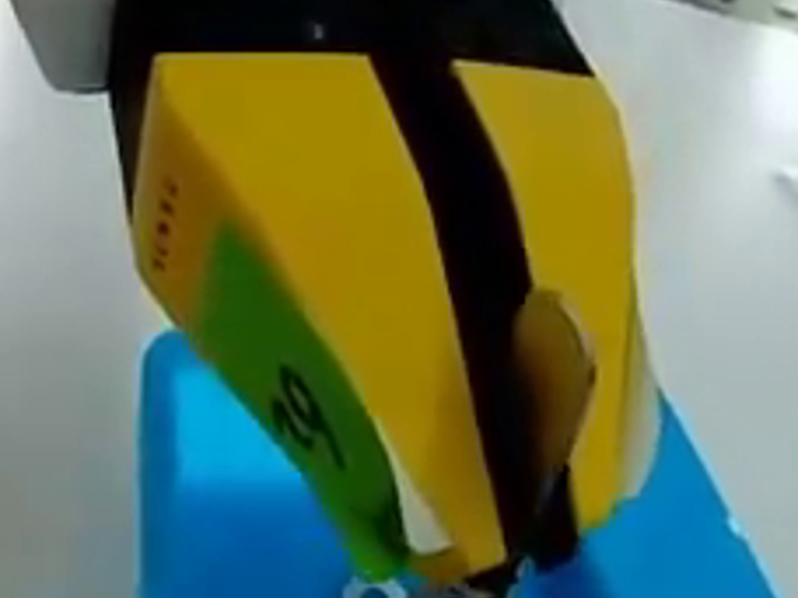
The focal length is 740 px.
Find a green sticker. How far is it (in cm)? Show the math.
Pixel: (278, 365)
Edges: (207, 269), (408, 551)
Apparent span = sqrt((408 - 207)^2 + (551 - 269)^2) = 346 px
Physical span: about 2.9 cm
Depth = focal length * physical span / apparent span = 740 * 2.9 / 346 = 6.2 cm
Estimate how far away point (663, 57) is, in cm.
60.9
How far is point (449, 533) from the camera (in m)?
0.05
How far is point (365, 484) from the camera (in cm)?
5.7
